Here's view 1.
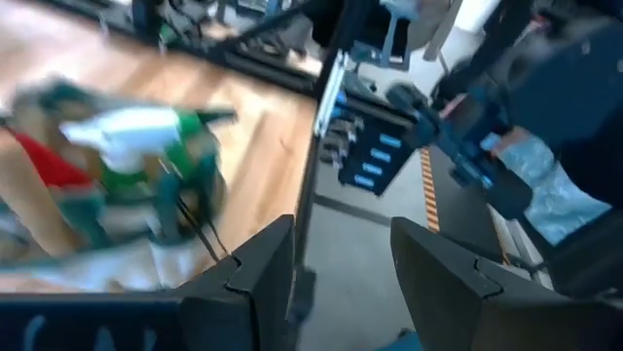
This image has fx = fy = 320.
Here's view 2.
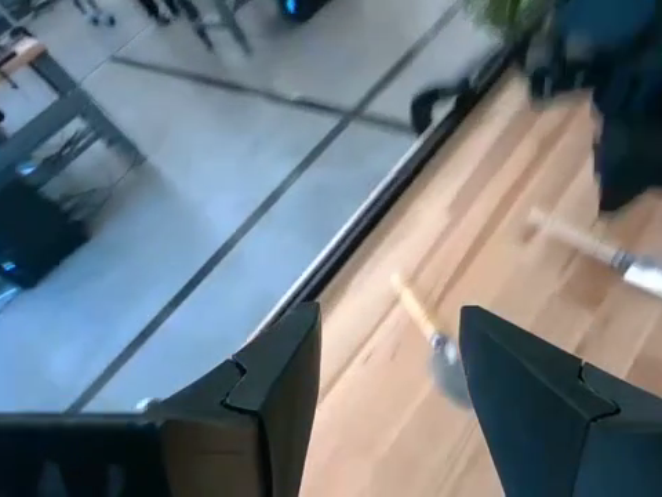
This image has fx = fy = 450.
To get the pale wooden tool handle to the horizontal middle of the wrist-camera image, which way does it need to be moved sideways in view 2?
left
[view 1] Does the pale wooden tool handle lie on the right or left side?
left
